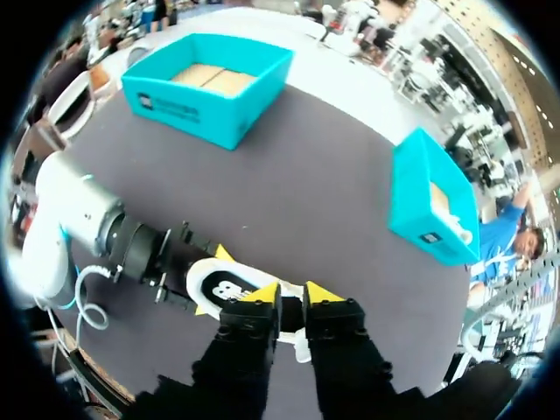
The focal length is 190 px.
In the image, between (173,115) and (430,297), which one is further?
(430,297)

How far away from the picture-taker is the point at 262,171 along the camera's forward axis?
369 millimetres

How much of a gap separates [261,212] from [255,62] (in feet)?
1.471

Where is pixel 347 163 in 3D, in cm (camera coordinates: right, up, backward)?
(14.0, 13.3, -44.5)

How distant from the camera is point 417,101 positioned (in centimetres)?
286.7

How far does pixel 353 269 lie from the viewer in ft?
1.191

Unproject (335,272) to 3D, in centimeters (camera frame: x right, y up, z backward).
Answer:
(8.5, -11.5, -35.0)

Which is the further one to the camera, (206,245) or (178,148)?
(178,148)

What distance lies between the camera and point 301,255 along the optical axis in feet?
1.120

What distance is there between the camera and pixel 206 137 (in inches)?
13.43

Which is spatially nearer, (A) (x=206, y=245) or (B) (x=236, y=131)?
(A) (x=206, y=245)

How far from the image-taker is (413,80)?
2.294 meters

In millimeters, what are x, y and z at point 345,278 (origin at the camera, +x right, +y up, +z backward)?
(107, -130, -351)

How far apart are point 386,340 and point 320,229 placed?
1.089 feet

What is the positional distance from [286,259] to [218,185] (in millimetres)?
193

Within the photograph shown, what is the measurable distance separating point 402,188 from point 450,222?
1.200ft

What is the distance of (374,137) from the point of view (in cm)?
51.8

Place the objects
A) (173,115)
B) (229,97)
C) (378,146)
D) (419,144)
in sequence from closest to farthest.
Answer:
(229,97)
(173,115)
(419,144)
(378,146)

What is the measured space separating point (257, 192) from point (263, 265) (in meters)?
0.140

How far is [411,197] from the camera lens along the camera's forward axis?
37.2cm

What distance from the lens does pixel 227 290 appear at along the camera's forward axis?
253mm

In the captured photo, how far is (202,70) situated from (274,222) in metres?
0.557

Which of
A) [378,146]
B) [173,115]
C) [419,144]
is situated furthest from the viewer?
[378,146]
